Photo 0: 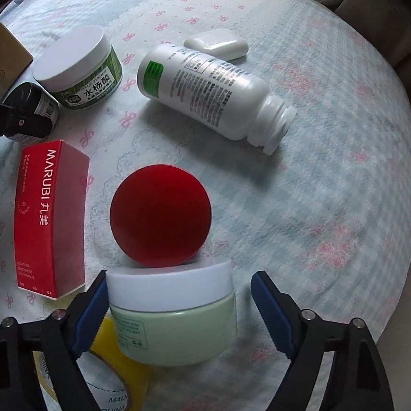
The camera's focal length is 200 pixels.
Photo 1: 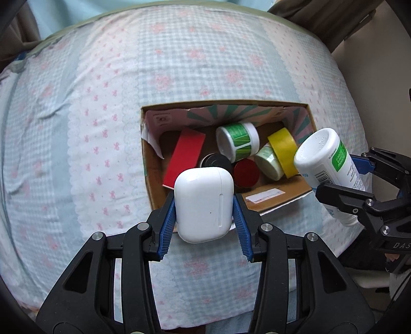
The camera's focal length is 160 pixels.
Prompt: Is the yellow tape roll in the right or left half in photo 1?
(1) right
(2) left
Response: 1

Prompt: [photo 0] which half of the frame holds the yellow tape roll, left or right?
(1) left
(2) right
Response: 1

